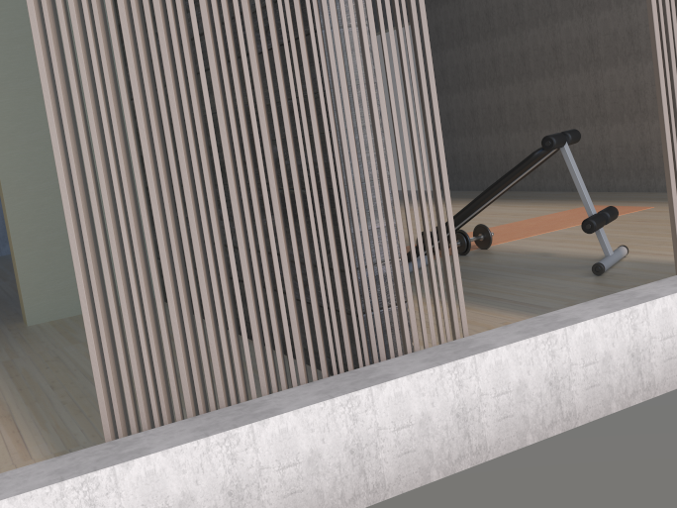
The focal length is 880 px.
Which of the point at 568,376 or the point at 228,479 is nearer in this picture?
the point at 228,479

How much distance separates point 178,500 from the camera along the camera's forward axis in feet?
6.98

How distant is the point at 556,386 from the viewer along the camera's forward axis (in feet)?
8.55

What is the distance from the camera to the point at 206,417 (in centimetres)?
230

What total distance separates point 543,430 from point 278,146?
114 cm

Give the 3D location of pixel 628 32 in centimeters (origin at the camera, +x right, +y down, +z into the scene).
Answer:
(248, -190, 730)

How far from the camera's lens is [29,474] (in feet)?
6.85

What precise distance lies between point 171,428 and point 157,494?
195mm

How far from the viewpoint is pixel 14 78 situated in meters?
5.41

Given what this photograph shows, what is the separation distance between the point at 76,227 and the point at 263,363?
2.02ft

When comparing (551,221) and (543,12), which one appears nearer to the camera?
(551,221)

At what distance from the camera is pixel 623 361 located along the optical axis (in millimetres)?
2715

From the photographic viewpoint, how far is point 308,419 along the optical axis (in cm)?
226

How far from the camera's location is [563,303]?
3995 millimetres

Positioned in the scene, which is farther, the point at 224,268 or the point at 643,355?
the point at 643,355

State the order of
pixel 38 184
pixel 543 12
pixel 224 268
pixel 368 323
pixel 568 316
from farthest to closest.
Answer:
pixel 543 12 → pixel 38 184 → pixel 568 316 → pixel 368 323 → pixel 224 268

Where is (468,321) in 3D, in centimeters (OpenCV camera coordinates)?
(59, 30, 395)

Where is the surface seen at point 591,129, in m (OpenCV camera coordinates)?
(2.34, -1.15, 7.95)

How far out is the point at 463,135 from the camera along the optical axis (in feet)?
32.3

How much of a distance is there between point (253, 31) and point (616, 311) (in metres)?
1.38

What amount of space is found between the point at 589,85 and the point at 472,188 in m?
2.33

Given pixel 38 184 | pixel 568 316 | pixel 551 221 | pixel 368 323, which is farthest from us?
pixel 551 221

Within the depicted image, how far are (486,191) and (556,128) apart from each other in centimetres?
394
